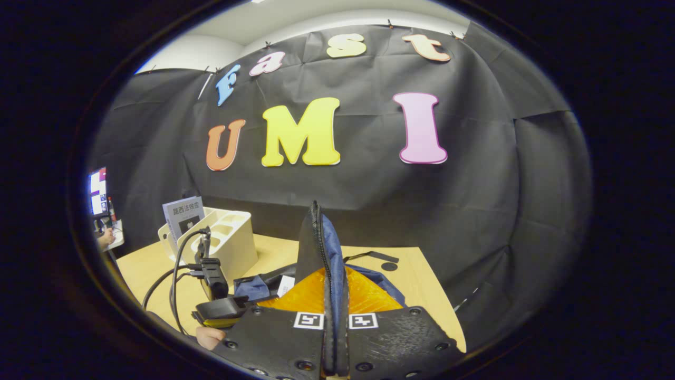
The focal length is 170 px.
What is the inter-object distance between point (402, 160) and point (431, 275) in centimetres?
43.4

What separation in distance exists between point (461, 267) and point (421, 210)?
344 mm

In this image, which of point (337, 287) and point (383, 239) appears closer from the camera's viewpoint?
point (337, 287)

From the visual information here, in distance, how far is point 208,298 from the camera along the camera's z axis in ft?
0.99

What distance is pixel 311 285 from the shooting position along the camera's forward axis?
0.11m

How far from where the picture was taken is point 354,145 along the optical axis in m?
0.57

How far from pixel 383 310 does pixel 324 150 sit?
24.38 inches

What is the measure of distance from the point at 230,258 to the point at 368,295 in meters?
0.43

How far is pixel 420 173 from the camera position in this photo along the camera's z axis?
521 mm

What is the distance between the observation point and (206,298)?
30.2 centimetres

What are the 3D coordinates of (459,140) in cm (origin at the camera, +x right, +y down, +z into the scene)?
(43.3, -25.5, 44.7)

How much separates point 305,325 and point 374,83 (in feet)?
2.56

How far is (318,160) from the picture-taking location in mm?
630

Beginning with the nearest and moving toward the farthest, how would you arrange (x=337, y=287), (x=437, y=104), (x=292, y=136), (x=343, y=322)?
(x=343, y=322) → (x=337, y=287) → (x=437, y=104) → (x=292, y=136)

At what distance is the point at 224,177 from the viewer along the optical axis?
2.604 feet

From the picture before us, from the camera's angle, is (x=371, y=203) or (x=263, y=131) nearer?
(x=371, y=203)

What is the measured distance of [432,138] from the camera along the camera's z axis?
47.1 cm

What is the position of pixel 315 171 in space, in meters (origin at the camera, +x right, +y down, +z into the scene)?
(-0.072, -0.144, 0.639)

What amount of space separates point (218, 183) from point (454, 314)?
1182 mm

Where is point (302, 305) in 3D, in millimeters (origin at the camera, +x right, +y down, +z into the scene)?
(-18, 66, 83)

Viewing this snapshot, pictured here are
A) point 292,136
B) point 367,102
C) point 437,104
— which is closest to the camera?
point 437,104

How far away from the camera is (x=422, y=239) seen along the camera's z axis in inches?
23.77

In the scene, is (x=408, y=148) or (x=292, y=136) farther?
(x=292, y=136)
